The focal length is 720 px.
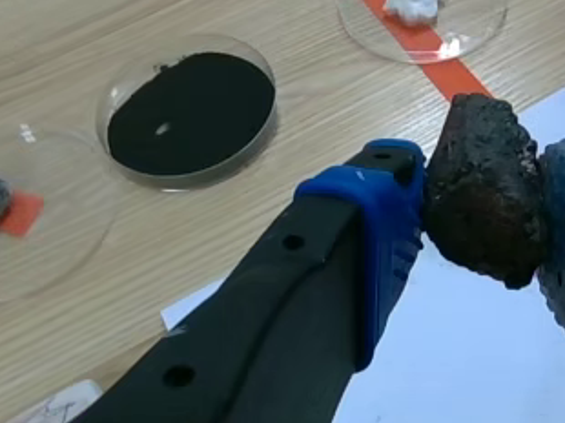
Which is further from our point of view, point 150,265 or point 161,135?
point 161,135

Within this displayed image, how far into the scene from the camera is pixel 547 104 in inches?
13.09

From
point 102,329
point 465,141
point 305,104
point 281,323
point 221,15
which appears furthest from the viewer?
point 221,15

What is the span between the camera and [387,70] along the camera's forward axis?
361 millimetres

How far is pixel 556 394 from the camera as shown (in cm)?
26.6

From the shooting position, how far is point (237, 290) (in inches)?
3.67

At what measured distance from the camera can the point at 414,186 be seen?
0.132 metres

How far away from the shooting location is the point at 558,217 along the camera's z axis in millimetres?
124

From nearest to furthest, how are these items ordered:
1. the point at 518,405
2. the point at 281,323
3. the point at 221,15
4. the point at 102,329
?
the point at 281,323
the point at 518,405
the point at 102,329
the point at 221,15

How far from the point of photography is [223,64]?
0.378 m

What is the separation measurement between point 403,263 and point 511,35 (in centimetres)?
26.7

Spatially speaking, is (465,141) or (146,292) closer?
(465,141)

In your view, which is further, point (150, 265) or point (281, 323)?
point (150, 265)

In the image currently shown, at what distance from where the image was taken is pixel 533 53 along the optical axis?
1.151ft

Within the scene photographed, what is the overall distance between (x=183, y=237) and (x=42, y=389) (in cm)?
8.1

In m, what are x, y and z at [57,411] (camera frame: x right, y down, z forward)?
(-0.082, 0.074, 0.286)

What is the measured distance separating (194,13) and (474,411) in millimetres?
260

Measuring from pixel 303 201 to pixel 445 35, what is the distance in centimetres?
27.9

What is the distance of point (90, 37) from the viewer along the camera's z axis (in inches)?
16.02

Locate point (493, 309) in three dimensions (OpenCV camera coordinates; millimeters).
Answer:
(86, 40, 287)

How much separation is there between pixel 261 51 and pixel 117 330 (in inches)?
6.29

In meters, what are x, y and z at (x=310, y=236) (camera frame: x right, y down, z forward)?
(0.004, 0.004, 0.106)

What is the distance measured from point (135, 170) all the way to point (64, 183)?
0.114ft
